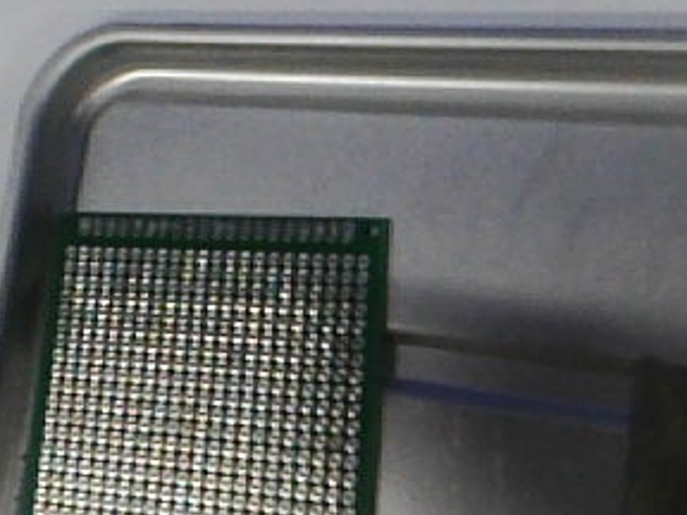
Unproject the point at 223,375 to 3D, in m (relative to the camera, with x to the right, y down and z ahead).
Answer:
(-0.020, 0.019, 0.194)

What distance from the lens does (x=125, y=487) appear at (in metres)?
0.196

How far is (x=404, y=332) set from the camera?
0.186 metres

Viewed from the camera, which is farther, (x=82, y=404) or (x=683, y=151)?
(x=82, y=404)

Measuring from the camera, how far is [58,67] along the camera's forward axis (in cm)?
20.7

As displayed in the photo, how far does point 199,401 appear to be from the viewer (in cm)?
19.4

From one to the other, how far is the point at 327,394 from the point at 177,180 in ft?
0.151

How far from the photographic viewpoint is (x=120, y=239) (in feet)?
0.667

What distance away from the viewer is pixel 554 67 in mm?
184

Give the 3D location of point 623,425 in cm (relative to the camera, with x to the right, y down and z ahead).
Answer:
(3.9, 2.3, 17.4)

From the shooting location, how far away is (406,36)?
186mm

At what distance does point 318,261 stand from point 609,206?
46 millimetres

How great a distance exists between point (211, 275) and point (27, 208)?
0.120 ft

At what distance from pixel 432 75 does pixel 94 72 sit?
6.2 centimetres

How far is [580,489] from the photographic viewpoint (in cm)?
17.4

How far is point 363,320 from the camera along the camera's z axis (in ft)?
0.616

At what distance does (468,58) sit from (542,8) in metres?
0.015

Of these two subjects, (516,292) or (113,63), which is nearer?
(516,292)

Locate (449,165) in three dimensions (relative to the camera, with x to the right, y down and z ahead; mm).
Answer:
(17, -15, 188)

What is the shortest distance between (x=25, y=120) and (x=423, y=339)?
0.083m

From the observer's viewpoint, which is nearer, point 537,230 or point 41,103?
point 537,230
